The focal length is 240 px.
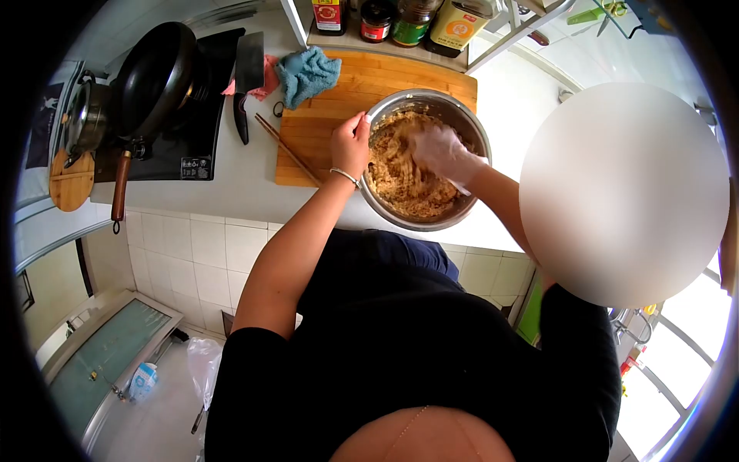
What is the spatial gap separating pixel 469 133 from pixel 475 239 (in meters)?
0.330

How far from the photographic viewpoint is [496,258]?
1407mm

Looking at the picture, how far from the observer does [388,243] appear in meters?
0.403

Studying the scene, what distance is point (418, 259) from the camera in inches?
15.26

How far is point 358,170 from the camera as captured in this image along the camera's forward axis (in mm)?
340

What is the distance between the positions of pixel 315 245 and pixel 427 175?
28.2 centimetres

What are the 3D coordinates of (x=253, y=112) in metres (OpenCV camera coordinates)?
(-0.282, -0.284, 0.433)

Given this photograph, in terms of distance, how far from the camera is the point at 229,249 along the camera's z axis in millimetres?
1230

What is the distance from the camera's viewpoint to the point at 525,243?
29.7 cm

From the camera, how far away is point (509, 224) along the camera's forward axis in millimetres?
308

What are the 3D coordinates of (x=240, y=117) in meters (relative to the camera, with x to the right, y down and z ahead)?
(-0.307, -0.270, 0.421)

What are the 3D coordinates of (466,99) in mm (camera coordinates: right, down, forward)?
(207, -317, 451)

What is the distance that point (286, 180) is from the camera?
470mm

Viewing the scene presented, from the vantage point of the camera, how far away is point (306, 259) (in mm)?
310
